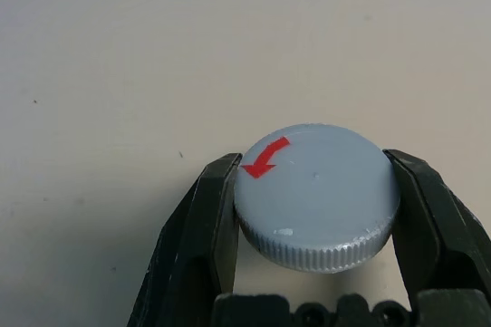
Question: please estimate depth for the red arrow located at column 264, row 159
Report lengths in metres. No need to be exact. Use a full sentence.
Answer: Measured from the camera, the red arrow located at column 264, row 159 is 0.11 m away.

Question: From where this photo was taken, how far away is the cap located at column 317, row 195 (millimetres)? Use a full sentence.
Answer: From where the picture was taken, the cap located at column 317, row 195 is about 105 mm away.

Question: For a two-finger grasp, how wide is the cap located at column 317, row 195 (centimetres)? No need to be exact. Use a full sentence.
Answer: To fit around the cap located at column 317, row 195, the fingers should spread 5 cm.

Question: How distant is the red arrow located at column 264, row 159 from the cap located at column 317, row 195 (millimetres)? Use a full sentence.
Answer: The distance separating the cap located at column 317, row 195 and the red arrow located at column 264, row 159 is roughly 21 mm.

